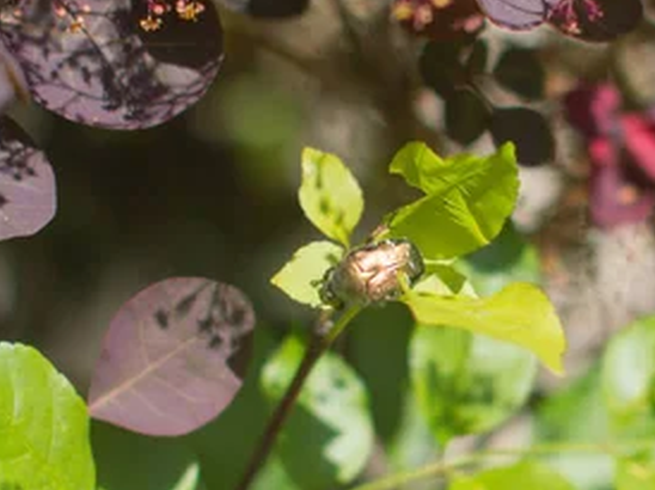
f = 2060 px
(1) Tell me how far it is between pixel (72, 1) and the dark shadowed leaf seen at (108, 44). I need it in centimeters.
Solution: 1.1
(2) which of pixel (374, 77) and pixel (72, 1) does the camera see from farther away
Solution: pixel (374, 77)
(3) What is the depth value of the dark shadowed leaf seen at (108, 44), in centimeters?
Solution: 40.4
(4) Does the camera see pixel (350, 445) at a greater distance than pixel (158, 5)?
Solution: yep
